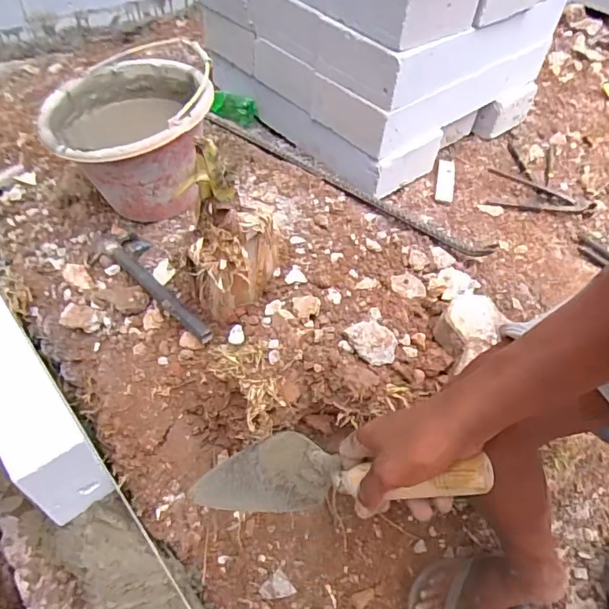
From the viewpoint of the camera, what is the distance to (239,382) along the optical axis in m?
0.741

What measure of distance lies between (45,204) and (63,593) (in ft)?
2.308

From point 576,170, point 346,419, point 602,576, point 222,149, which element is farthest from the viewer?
point 576,170

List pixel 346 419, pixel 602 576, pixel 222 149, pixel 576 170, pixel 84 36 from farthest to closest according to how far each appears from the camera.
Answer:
pixel 84 36
pixel 576 170
pixel 222 149
pixel 602 576
pixel 346 419

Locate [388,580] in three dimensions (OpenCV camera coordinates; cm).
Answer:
(14.5, 47.6, 84.1)

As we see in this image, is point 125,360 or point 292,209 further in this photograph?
point 292,209

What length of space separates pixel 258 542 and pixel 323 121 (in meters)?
0.826

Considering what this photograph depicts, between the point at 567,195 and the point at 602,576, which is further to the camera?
the point at 567,195

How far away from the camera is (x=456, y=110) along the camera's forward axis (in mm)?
1055

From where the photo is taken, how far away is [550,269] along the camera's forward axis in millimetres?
968

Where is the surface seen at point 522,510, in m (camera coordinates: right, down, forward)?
(0.278, 0.262, 0.620)

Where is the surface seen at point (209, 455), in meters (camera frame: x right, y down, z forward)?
(-0.161, 0.255, 0.820)

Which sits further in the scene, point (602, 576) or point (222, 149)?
point (222, 149)

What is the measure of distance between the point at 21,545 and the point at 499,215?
43.66 inches

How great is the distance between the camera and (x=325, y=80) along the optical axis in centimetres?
95.7

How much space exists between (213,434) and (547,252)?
0.755 metres

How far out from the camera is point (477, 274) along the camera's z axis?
918 mm

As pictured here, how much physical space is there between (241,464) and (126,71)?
75.1 centimetres

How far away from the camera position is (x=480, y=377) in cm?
36.0

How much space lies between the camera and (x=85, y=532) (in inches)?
31.20

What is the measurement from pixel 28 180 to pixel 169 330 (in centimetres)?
50.2

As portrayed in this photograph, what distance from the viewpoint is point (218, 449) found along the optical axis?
824 millimetres

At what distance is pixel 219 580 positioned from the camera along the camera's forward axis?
0.813m
